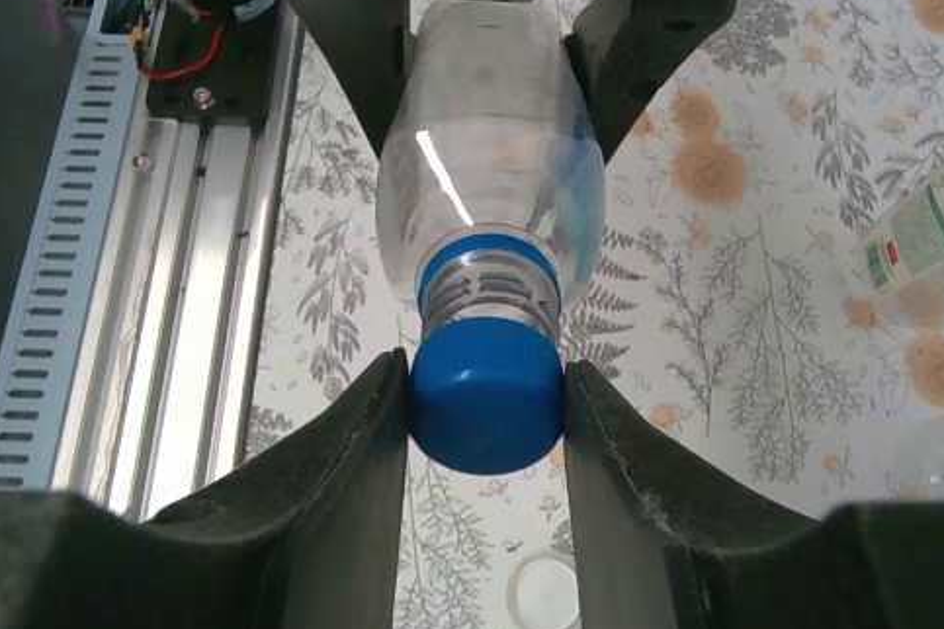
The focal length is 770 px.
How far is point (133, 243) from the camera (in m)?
0.43
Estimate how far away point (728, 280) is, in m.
0.44
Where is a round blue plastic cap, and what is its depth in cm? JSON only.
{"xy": [485, 377], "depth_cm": 13.4}
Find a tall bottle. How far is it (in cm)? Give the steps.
Pixel: (489, 198)
Endpoints: (380, 238), (599, 238)
Span in pixels = 599 - 380 = 219 px
Physical span ≈ 5.2 cm
Distance from the camera = focal length × physical span / span in pixels = 770 × 5.2 / 219 = 18.3 cm
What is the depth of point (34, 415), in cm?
39.0
